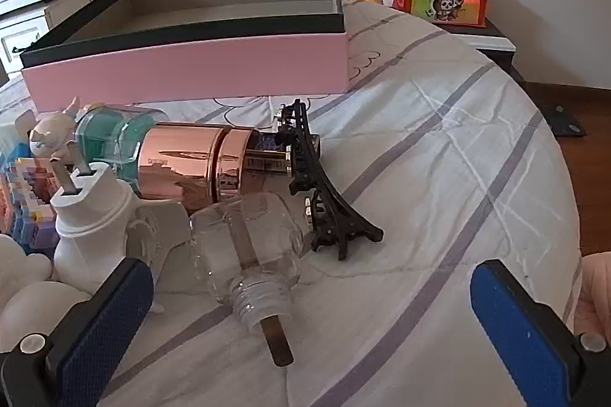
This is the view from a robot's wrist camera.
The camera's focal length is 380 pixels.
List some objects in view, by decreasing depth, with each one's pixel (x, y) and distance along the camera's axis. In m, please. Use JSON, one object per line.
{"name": "rose gold cylinder", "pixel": [177, 161], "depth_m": 0.167}
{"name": "clear glass bottle", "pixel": [247, 250], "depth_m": 0.146}
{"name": "white plug-in device", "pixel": [100, 221], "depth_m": 0.127}

